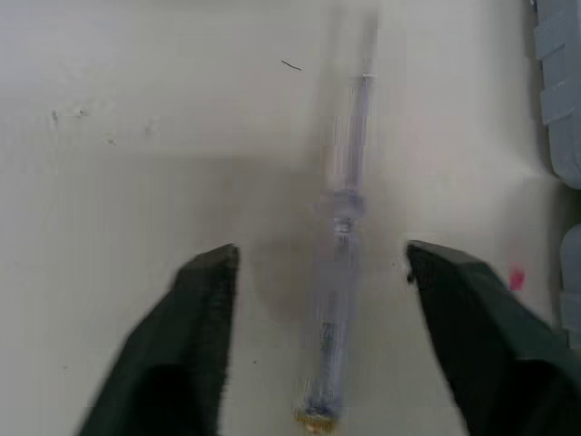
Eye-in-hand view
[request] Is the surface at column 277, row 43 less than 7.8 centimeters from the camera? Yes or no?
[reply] no
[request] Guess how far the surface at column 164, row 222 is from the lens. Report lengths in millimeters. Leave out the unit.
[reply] 109
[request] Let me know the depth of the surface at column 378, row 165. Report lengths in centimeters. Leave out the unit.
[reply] 12.3
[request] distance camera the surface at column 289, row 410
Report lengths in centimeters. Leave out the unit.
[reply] 10.6
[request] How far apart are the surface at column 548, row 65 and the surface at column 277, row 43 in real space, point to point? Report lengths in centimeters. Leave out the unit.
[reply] 9.8
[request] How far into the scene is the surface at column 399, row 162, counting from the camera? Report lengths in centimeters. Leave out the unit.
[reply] 12.4
